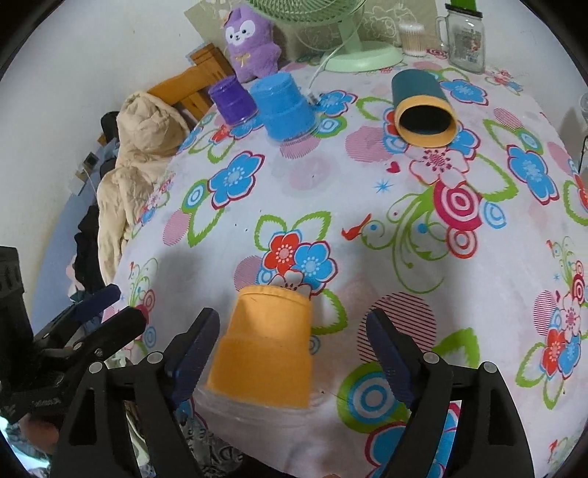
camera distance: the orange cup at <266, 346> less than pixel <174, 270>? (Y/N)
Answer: Y
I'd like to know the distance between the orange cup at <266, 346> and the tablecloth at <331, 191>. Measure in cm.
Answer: ~15.3 centimeters
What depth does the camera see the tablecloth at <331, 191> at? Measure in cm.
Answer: ~21.0 centimeters
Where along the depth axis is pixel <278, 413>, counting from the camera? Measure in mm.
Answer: ~145 millimeters
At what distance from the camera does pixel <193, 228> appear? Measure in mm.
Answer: ~268 millimeters
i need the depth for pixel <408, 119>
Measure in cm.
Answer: ~19.9 centimeters
